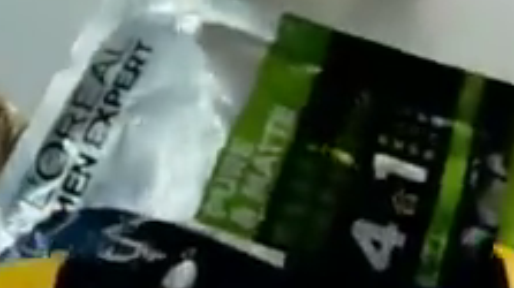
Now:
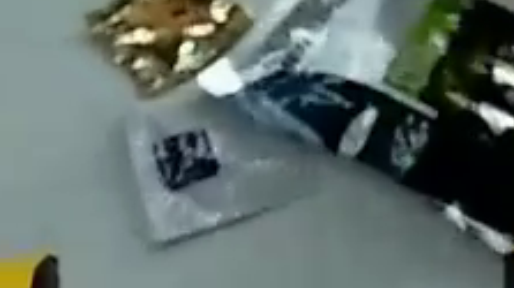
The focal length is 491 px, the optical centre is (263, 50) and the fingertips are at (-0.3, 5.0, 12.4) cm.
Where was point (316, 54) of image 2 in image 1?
[104, 177]
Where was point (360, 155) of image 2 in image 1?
out of view
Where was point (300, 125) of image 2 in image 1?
out of view
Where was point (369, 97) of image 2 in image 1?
[184, 243]
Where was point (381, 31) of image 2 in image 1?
[197, 118]
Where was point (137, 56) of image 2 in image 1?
out of view
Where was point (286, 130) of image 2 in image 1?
out of view
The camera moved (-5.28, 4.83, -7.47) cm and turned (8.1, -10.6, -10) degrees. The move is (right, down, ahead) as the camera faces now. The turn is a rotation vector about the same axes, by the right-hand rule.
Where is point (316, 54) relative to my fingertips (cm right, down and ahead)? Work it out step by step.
In image 1: (104, 177)
Lens distortion: noticeable, but triangulation still works here
Corrected for the turn = (104, 177) rotated by (-8.1, 10.6, 10) degrees = (170, 224)
Disparity in y = 224 - 54 = 170 px
Pixels from centre = 224 - 50 = 174 px
Depth = (focal length * move down - pixels from centre * move ahead) / disparity = (491 * 4.83 - 174 * (-7.47)) / 170 = (2371.53 - (-1299.78)) / 170 = 3671.31 / 170 = 21.6 cm
Right of the camera = (x - centre x) * depth / focal length = (316 - 263) * 21.6 / 491 = 2.3 cm
Down from the camera = (y - centre y) * depth / focal length = (54 - 50) * 21.6 / 491 = 0.2 cm
From the fingertips = (right, down, depth) - fingertips = (2.3, 0.2, 21.6) - (-0.3, 5.0, 12.4) = (2.6, -4.8, 9.2) cm
Between the fingers? no
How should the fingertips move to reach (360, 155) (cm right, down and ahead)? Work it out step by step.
In image 1: out of view, so can't triangulate
Estimated depth: about 17.9 cm
Right of the camera: about 3.7 cm
Down from the camera: about 4.0 cm
From the fingertips = (right, down, depth) - fingertips = (3.7, 4.0, 17.9) - (-0.3, 5.0, 12.4) = (4.0, -1.0, 5.5) cm
Between the fingers? no
